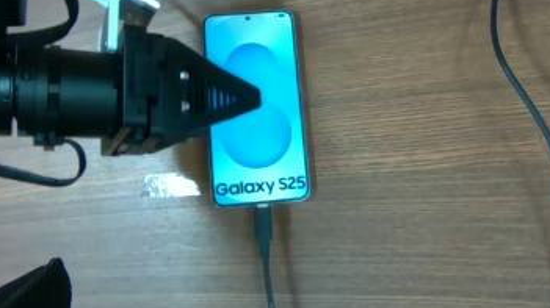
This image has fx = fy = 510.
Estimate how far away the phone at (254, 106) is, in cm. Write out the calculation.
True span: about 14.1 cm
Endpoints: (246, 13), (263, 202)
Span in the image = sqrt((263 - 246)^2 + (202 - 13)^2) = 190 px
Depth = focal length * true span / span in the image = 510 * 14.1 / 190 = 37.8 cm
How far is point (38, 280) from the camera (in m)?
0.09
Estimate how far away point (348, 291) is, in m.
0.34
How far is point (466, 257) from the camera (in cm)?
32.7
